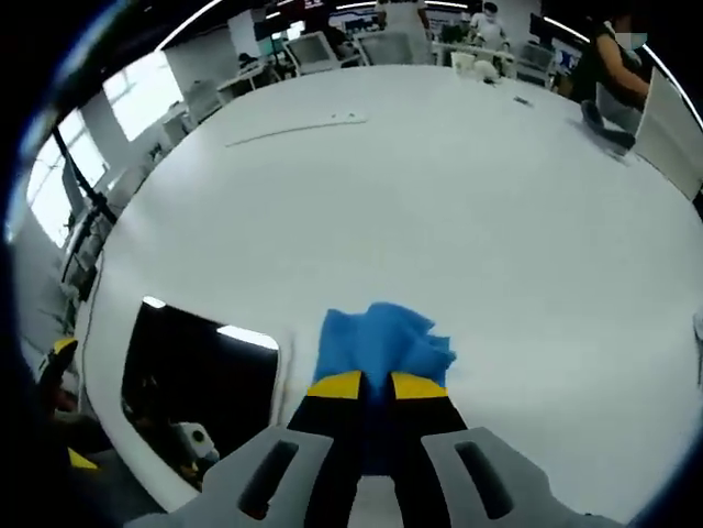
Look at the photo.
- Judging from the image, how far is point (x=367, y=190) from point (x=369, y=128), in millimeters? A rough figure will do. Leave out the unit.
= 150
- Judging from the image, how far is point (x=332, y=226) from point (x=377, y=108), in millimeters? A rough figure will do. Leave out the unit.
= 288
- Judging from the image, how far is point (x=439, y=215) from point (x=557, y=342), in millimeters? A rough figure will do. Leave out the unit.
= 143
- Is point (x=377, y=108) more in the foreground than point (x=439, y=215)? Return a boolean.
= false
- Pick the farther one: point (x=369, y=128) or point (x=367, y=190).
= point (x=369, y=128)
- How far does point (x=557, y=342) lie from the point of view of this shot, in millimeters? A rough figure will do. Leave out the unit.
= 119
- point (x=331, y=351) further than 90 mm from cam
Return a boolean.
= true
